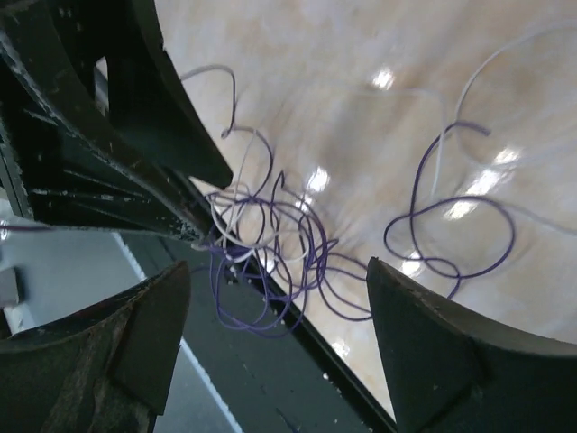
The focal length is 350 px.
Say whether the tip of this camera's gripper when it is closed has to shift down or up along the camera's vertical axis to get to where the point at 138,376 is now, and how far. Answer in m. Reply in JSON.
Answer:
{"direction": "down", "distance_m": 0.022}

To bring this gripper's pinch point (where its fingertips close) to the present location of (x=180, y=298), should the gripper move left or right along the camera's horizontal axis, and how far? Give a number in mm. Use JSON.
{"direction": "left", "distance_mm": 36}

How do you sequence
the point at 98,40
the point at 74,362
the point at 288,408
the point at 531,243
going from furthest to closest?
1. the point at 288,408
2. the point at 531,243
3. the point at 98,40
4. the point at 74,362

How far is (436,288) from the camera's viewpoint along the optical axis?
0.22 m

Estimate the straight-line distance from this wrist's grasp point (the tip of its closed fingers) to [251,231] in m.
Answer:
0.16

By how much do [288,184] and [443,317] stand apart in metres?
0.20

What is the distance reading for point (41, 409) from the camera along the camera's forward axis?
2.27 inches

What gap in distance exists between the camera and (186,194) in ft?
1.19

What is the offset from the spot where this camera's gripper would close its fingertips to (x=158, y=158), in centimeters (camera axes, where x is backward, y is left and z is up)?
(-6.1, 7.4, 5.7)

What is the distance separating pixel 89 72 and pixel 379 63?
169 millimetres

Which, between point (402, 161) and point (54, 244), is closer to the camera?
point (402, 161)

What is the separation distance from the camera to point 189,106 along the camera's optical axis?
191 millimetres

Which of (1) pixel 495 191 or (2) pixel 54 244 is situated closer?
(1) pixel 495 191

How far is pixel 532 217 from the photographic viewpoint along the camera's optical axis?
18.4 cm

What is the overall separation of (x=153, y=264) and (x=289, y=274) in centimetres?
18.4

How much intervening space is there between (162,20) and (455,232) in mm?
353

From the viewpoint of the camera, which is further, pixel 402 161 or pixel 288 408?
pixel 288 408

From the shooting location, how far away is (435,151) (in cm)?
21.1

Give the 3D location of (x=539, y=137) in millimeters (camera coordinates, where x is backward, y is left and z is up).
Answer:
(-180, -129, 42)

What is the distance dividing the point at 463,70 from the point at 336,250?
138 mm

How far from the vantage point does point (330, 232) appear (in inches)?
10.21

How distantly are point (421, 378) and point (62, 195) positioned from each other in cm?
16.9

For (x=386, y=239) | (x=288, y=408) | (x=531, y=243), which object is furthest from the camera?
(x=288, y=408)

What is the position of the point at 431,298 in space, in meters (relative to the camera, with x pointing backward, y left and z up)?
(-0.102, -0.041, -0.023)

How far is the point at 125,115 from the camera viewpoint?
19.3cm

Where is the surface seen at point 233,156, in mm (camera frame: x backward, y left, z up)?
(-316, 49, 56)

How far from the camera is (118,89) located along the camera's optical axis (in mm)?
182
